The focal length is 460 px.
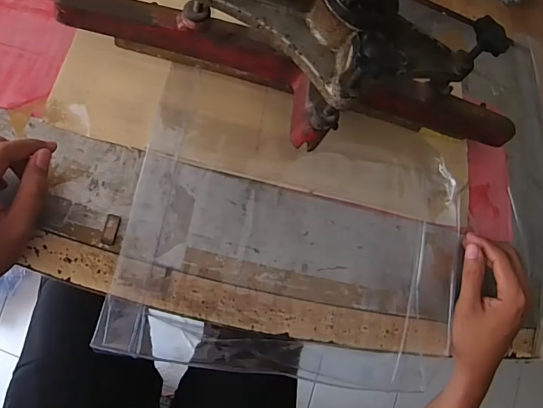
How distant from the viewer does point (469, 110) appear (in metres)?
0.436

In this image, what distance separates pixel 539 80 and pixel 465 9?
15.8cm

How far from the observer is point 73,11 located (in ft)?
1.142

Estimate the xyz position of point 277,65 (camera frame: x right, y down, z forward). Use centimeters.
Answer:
(0.7, -12.1, 39.1)

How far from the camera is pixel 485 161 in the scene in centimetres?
50.4

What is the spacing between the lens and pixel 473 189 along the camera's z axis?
49.0 centimetres

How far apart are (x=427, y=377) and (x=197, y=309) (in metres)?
0.213

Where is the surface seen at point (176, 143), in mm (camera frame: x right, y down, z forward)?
(-84, -53, 393)

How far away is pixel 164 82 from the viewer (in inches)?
16.00

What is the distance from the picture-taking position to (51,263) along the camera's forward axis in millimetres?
342

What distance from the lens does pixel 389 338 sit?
0.419m

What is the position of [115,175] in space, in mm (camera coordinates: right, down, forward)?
(-133, -22, 373)

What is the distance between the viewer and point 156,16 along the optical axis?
0.358 m

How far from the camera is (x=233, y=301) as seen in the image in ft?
1.254
